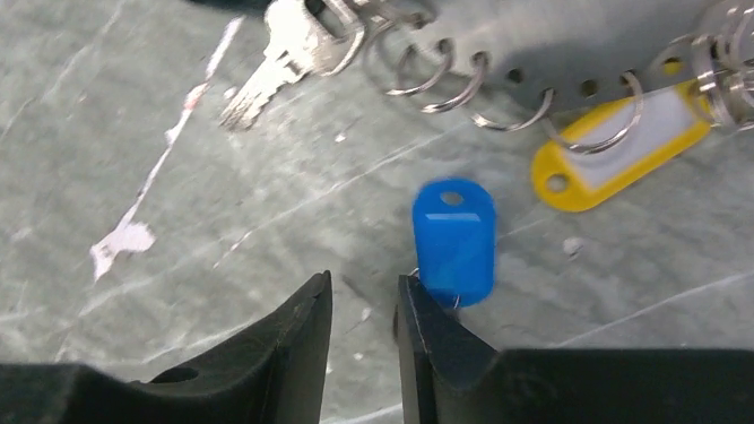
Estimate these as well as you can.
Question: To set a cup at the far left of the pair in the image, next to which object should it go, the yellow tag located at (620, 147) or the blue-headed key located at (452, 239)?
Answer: the blue-headed key

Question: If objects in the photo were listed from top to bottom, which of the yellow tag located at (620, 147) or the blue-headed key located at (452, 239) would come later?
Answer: the blue-headed key

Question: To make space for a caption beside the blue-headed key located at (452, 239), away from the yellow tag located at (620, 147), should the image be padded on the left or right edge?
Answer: left

